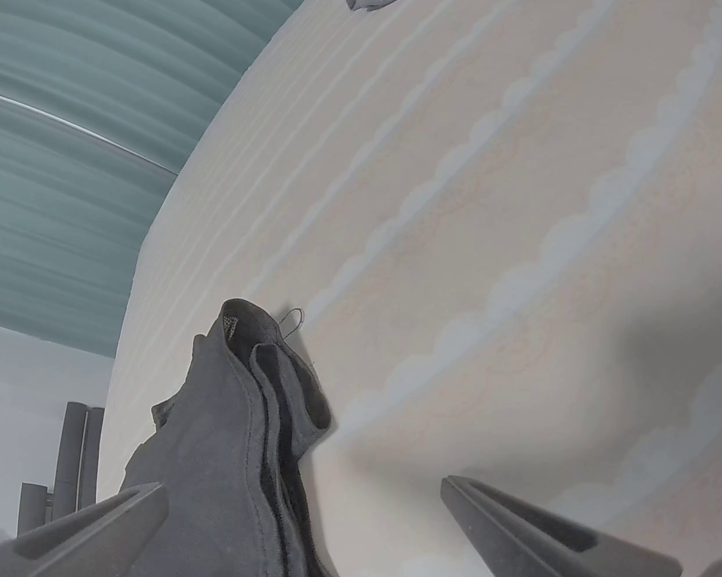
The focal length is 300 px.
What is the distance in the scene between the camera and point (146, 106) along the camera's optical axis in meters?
1.095

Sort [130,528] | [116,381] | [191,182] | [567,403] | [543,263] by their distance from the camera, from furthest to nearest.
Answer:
[191,182] > [116,381] > [543,263] > [567,403] > [130,528]

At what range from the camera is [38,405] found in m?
1.233

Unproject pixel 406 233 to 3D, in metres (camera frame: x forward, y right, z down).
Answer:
(0.162, 0.024, -0.029)

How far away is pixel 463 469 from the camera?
0.097m

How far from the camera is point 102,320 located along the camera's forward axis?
163.6 centimetres

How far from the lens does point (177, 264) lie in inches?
19.05

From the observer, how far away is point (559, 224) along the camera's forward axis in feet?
0.370

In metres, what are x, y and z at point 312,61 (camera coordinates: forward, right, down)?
(0.401, -0.056, -0.342)

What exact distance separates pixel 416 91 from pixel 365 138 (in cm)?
5.1

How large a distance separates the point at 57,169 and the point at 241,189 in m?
1.550

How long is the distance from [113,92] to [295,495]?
1704mm

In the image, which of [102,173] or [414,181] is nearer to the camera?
[414,181]

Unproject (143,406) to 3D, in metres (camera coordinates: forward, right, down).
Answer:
(0.360, -0.329, 0.176)

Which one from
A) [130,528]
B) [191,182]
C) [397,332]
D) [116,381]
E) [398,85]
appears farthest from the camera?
[191,182]

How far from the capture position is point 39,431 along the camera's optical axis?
4.058ft

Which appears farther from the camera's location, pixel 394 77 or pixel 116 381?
pixel 116 381

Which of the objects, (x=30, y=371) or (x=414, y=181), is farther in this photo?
(x=30, y=371)

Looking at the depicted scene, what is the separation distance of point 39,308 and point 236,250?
2241 millimetres

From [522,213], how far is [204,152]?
0.930 m

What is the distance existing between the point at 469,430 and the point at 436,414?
0.050ft

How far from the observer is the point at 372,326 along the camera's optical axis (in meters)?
0.153

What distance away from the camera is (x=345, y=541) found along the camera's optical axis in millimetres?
107
